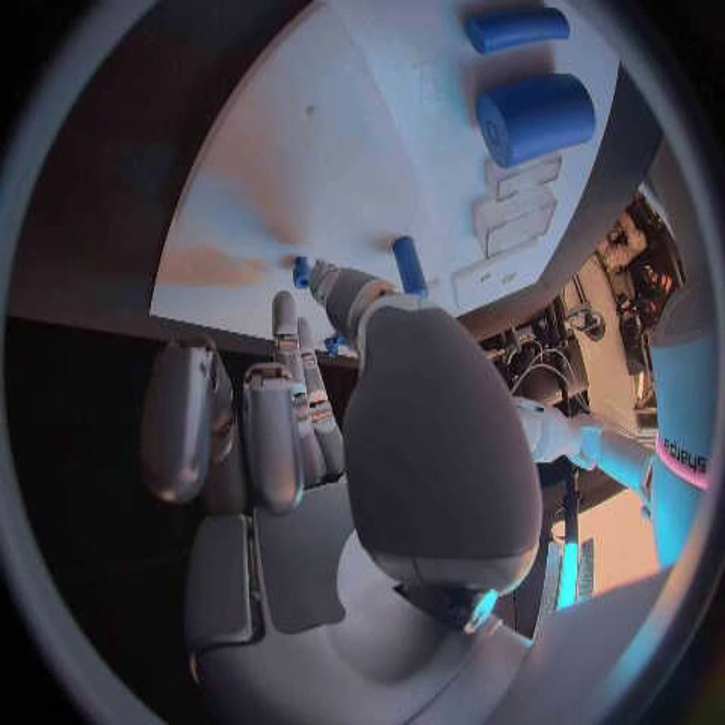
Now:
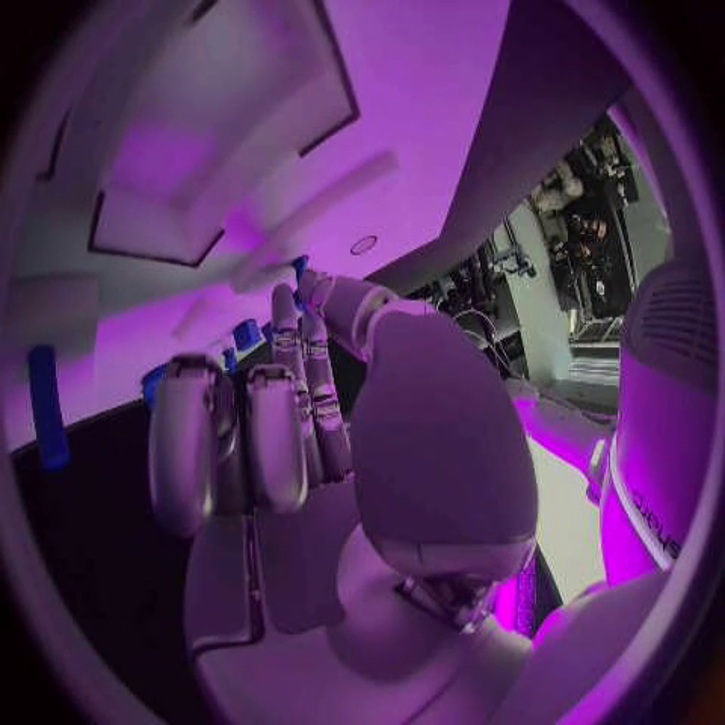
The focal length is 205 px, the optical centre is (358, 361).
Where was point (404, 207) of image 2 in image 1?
[529, 260]
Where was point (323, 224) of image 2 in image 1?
[504, 261]
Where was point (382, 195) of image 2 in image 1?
[525, 253]
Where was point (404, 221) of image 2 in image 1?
[526, 268]
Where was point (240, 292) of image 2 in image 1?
[452, 285]
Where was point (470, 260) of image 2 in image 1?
[548, 309]
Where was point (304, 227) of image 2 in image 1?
[499, 260]
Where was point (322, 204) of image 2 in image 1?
[509, 252]
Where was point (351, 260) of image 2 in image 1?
[496, 286]
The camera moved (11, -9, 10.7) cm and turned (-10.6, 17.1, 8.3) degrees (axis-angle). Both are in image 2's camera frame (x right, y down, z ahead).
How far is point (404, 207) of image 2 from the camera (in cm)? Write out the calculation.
Match in image 1: (529, 260)
Lens distortion: too large to triangulate
Depth ≈ 12.6 cm
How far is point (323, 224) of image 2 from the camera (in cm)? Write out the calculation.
Match in image 1: (504, 261)
Lens distortion: too large to triangulate
Depth ≈ 10.2 cm
